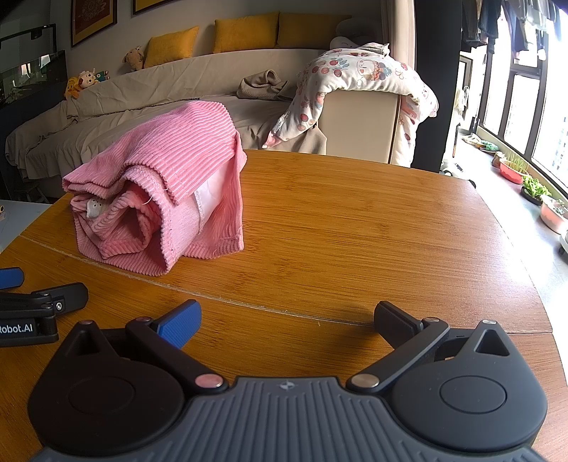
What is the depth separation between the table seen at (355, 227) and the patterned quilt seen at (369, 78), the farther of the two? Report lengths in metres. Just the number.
0.353
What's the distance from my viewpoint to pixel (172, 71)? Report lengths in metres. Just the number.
1.265
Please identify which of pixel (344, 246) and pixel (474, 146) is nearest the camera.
pixel (344, 246)
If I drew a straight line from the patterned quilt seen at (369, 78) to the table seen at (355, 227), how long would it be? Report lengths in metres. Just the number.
0.568
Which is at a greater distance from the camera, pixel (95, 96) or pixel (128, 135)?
pixel (95, 96)
